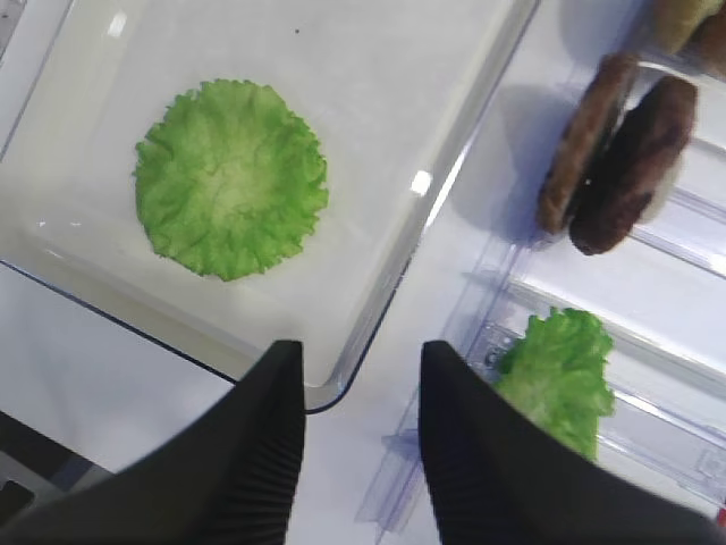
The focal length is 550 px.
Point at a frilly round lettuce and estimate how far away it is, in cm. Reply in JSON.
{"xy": [230, 173], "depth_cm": 32.7}
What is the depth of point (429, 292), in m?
0.33
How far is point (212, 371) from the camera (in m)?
0.34
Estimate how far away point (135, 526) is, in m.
0.06
